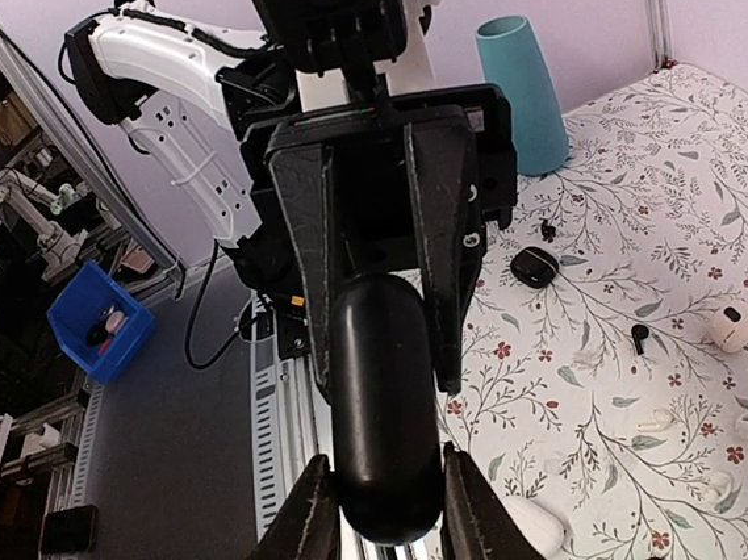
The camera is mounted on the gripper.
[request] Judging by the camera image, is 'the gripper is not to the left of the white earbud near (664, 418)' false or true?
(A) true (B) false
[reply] (B) false
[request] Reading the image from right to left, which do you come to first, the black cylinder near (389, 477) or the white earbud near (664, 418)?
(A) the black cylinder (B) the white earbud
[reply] (B) the white earbud
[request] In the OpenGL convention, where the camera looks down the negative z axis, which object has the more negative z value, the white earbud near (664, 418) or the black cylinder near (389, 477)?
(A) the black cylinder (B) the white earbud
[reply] (B) the white earbud
